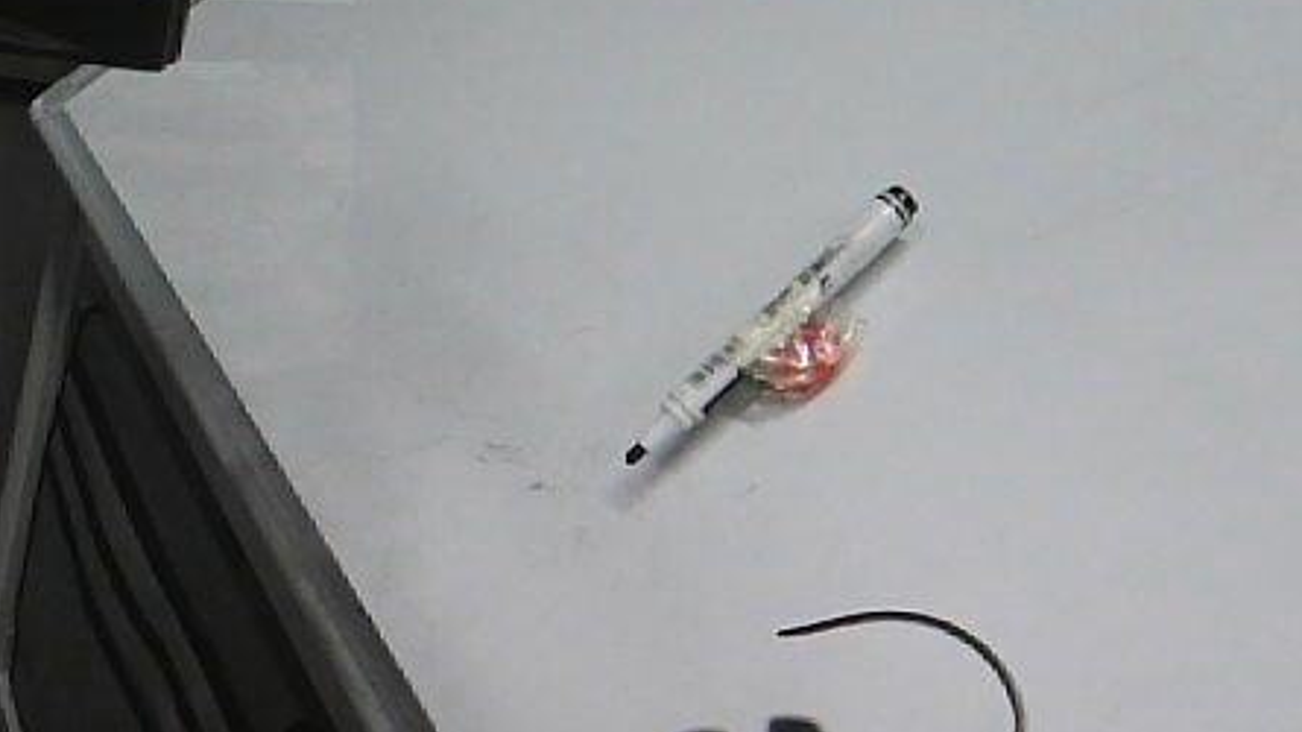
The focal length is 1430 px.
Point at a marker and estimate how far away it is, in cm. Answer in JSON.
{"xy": [847, 256], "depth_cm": 49.3}
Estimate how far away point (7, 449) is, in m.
1.032
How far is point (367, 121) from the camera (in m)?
0.679
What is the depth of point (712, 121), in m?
0.580
